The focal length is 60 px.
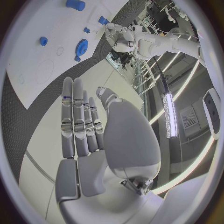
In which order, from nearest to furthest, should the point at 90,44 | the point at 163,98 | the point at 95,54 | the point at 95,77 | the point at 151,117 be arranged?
the point at 90,44
the point at 95,54
the point at 163,98
the point at 95,77
the point at 151,117

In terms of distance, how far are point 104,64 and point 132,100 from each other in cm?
86.5

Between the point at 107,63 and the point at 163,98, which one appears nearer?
the point at 163,98

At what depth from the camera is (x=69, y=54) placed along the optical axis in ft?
0.536

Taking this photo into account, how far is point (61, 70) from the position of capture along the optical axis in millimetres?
182

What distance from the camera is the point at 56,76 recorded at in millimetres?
175

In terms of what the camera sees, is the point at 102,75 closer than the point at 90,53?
No

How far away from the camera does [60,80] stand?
0.744 ft

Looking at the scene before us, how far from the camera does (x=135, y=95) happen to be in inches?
52.45

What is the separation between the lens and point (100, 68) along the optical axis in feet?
3.927

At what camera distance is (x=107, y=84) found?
1.249 m

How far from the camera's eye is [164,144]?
5.312ft

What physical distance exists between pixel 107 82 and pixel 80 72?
2.989 ft

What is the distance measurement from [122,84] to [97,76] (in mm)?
540

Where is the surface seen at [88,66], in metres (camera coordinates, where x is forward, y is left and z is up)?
(0.448, 0.174, 0.299)

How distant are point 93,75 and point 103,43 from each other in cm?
90.3

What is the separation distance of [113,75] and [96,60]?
804mm

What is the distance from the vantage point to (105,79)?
1.250 metres

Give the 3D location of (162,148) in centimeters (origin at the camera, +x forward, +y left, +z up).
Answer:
(165.8, -183.7, -103.3)

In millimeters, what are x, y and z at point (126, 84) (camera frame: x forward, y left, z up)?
(1291, -353, 476)

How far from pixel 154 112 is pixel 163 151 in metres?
1.263

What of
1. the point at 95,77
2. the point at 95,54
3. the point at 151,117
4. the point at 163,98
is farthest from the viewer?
the point at 151,117

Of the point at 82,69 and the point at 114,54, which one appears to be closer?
the point at 82,69
